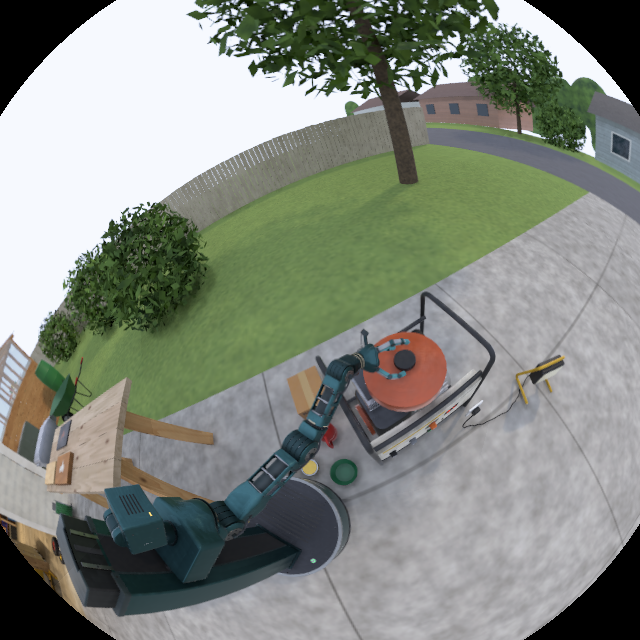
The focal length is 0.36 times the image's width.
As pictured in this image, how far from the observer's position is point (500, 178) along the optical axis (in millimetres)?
2800

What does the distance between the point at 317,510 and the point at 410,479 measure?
495 mm

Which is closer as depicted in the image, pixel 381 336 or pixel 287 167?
pixel 381 336

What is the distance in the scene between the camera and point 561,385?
0.81 metres

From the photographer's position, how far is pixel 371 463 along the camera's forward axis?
102.7 centimetres

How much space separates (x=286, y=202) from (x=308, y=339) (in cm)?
392.3

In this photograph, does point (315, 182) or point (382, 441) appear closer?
point (382, 441)

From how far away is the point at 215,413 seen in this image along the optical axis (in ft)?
5.04

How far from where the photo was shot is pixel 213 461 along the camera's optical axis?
1.27 m

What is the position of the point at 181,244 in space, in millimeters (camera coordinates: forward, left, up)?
(2719, 1969, 1073)

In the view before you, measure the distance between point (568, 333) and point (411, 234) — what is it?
185.9cm

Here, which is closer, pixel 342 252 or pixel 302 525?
pixel 302 525

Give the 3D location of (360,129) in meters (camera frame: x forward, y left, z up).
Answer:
(5.259, -1.249, 5.874)

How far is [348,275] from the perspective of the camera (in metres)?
2.11

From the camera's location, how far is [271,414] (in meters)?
1.41

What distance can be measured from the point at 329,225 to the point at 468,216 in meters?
1.87

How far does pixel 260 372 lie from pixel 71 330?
27.272 ft

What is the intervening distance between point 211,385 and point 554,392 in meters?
2.53

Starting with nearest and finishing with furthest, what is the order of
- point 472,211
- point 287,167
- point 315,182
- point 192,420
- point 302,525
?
point 302,525 → point 192,420 → point 472,211 → point 315,182 → point 287,167

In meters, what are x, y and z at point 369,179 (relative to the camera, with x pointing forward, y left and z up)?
(4.057, -1.028, 2.917)

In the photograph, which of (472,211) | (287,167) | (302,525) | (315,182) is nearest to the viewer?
(302,525)

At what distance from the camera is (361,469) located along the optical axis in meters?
1.02

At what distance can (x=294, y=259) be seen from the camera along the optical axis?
263.3 centimetres
